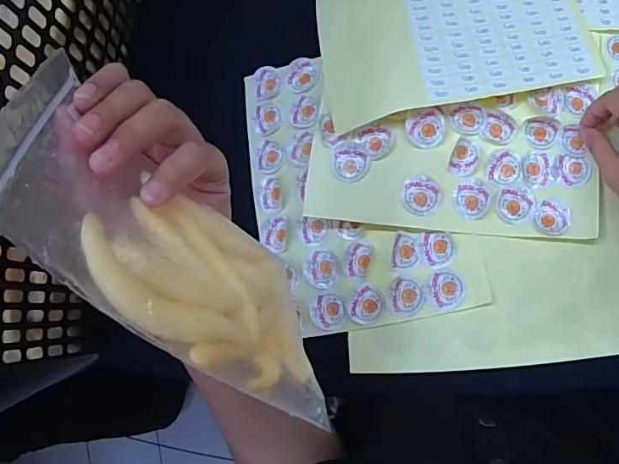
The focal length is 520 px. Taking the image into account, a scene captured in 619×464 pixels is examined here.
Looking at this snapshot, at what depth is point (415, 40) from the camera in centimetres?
36.1

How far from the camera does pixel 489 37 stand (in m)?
0.353

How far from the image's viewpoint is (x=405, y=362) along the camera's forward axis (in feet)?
1.150

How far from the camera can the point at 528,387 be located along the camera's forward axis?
0.338 metres

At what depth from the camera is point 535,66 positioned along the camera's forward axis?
34.0 cm

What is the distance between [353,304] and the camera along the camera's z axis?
369 millimetres

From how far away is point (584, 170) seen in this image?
0.330 metres

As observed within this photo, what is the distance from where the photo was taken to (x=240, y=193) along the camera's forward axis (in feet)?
1.380

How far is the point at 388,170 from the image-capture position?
0.364 meters

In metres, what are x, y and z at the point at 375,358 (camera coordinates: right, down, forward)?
(0.041, 0.087, 0.356)
